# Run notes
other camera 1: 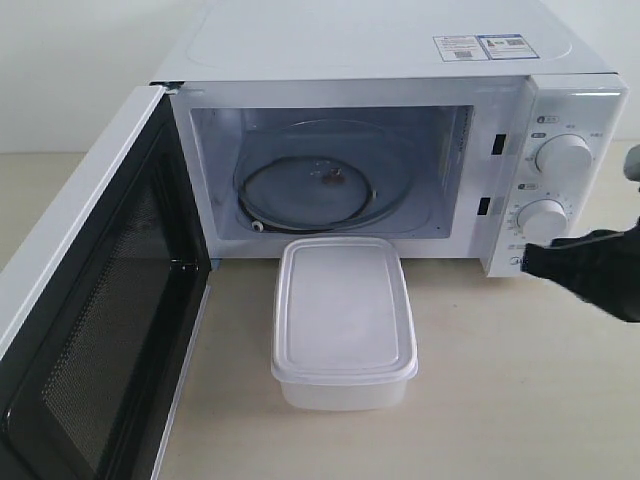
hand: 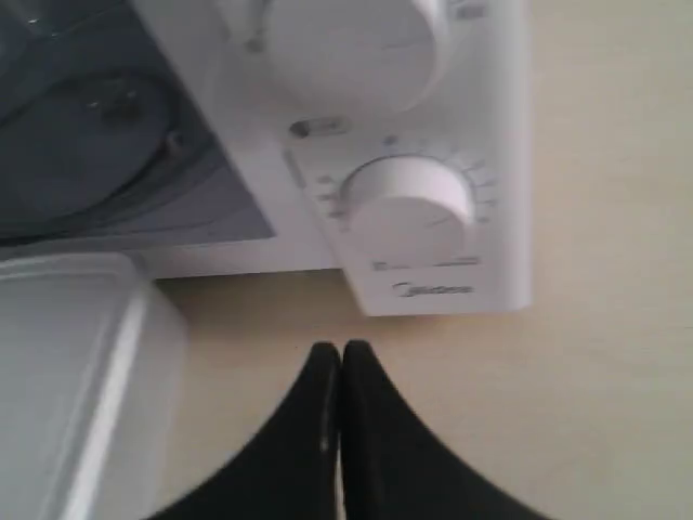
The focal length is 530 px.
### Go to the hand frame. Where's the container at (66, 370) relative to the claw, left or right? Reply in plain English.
The lateral correction needed for the container at (66, 370) is to the left.

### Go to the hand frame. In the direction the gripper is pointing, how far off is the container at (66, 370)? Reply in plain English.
Measured along the approach axis, the fingertips are short of the container at (66, 370) by 12.4 cm.

